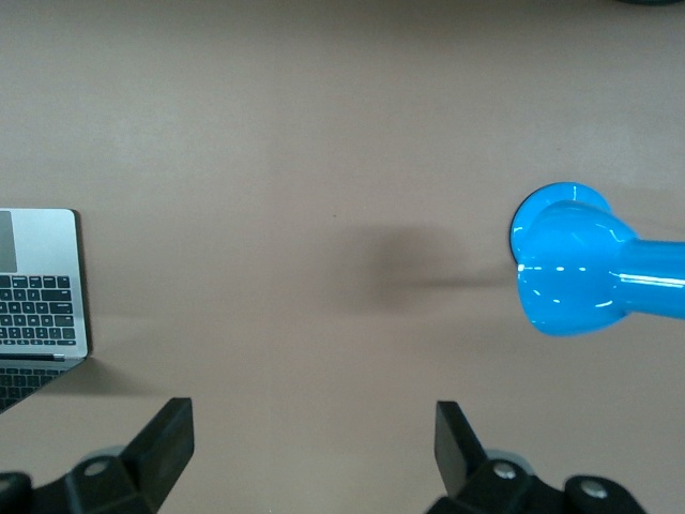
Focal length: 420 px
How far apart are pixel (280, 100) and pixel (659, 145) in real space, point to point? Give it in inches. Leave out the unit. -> 20.1
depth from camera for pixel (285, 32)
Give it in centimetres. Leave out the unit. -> 52.5
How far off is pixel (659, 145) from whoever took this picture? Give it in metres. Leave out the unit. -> 0.551
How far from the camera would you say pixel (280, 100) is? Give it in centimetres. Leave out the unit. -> 53.8
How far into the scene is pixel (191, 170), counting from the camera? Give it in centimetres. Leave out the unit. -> 55.2
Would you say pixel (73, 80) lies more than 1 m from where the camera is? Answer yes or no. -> No
